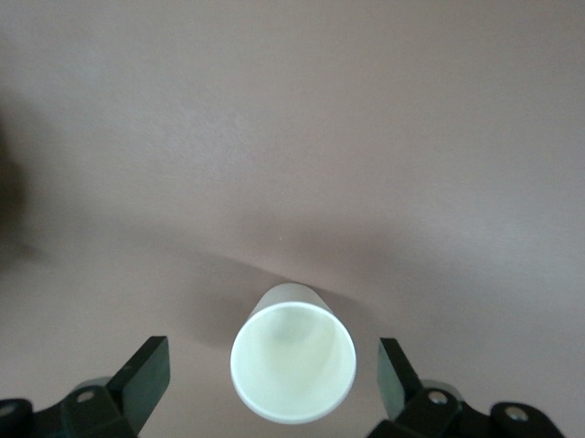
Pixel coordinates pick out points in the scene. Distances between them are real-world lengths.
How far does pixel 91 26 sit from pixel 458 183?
1.030 ft

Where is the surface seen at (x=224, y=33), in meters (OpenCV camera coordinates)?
(-0.055, -0.147, 0.272)

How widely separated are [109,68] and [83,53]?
0.022m

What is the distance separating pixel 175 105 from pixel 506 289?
0.315 meters

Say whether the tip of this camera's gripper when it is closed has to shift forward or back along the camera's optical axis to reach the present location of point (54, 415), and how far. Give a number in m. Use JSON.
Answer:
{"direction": "back", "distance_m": 0.061}

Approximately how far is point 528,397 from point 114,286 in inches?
14.69

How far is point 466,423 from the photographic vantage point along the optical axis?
9.9cm

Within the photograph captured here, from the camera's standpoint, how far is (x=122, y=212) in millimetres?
284

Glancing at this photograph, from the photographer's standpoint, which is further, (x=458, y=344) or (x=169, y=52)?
(x=458, y=344)

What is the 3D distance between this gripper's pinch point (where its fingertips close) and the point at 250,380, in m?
0.070

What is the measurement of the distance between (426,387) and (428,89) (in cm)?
24.1

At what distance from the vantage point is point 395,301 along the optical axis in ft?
0.985

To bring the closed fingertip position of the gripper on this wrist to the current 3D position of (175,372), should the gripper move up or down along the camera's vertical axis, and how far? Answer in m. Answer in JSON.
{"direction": "down", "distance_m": 0.066}

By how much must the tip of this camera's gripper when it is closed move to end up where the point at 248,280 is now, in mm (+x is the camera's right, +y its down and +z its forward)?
(-29, -14, 130)

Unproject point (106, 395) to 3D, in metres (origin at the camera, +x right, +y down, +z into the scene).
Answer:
(-0.058, 0.053, 0.108)

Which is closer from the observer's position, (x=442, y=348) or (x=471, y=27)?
(x=471, y=27)

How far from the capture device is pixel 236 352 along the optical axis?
21.5 cm

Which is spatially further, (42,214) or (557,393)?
(557,393)

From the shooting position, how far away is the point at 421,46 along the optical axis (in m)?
0.278

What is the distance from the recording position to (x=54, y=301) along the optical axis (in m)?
0.290

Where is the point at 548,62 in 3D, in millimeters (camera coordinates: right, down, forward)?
(204, -130, 283)

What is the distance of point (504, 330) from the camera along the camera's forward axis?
0.306 m

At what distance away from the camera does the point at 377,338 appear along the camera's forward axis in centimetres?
30.3

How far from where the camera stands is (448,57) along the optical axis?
11.03 inches

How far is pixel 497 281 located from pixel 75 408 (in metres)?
0.310
